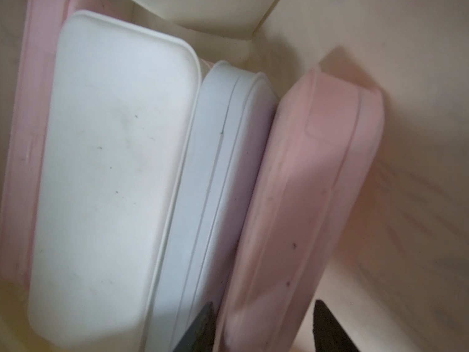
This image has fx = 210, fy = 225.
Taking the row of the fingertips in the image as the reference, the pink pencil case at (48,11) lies above it.
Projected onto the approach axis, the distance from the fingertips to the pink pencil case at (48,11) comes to 6.8 centimeters.
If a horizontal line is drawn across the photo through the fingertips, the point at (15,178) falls above it.
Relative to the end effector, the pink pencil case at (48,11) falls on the left.
